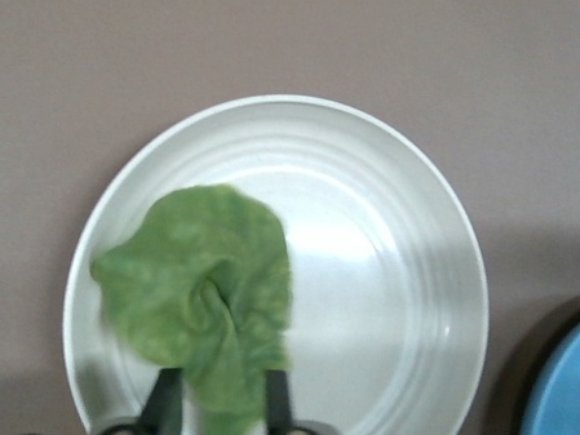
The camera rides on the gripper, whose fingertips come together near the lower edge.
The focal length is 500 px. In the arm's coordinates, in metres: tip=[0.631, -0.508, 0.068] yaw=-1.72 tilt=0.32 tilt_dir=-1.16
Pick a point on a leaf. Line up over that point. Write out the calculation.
Leaf: at (206, 303)
Spot straight below the gripper: (204, 388)
Error right in the image ≈ 0.002 m
Error up in the image ≈ 0.034 m
Image right, in the arm's axes = (cos(yaw), sin(yaw)) = (cos(-1.72), sin(-1.72)) = (-0.149, -0.989)
Image up, in the arm's axes = (-sin(yaw), cos(yaw)) = (0.989, -0.149)
Move = error right × image right + error up × image up = 0.002 × (-0.149, -0.989) + 0.034 × (0.989, -0.149) = (0.033, -0.007) m
New position = tip + move = (0.631, -0.508) + (0.033, -0.007) = (0.664, -0.515) m
Length of the move = √(0.033² + (-0.007)²) = 0.034 m
Lined up already (within 0.02 m)? 0.034 ≥ 0.02, so no
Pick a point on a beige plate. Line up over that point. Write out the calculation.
Beige plate: at (407, 285)
Spot straight below the gripper: (204, 388)
Error right in the image ≈ 0.109 m
Error up in the image ≈ 0.037 m
Image right, in the arm's axes = (cos(yaw), sin(yaw)) = (cos(-1.72), sin(-1.72)) = (-0.149, -0.989)
Image up, in the arm's axes = (-sin(yaw), cos(yaw)) = (0.989, -0.149)
Move = error right × image right + error up × image up = 0.109 × (-0.149, -0.989) + 0.037 × (0.989, -0.149) = (0.020, -0.113) m
New position = tip + move = (0.631, -0.508) + (0.020, -0.113) = (0.651, -0.621) m
Length of the move = √(0.020² + (-0.113)²) = 0.115 m
Lined up already (within 0.02 m)? 0.115 ≥ 0.02, so no
